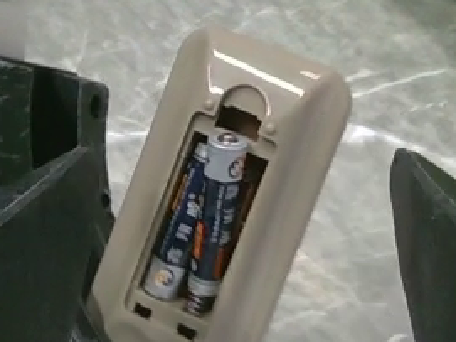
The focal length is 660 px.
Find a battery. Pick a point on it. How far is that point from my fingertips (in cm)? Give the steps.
Where the fingertips would meet: at (241, 166), depth ≈ 14.9 cm
Battery: at (228, 147), depth ≈ 16.7 cm
Ahead = object depth − fingertip depth = 16.7 − 14.9 = 1.8 cm
Right of the fingertips ≈ -0.4 cm
Down from the fingertips ≈ -0.2 cm
Straight-line distance = √(ahead² + right² + down²) = √(1.8² + (-0.4)² + (-0.2)²) = 1.9 cm
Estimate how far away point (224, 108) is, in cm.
17.4
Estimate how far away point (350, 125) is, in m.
0.43
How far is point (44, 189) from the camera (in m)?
0.12
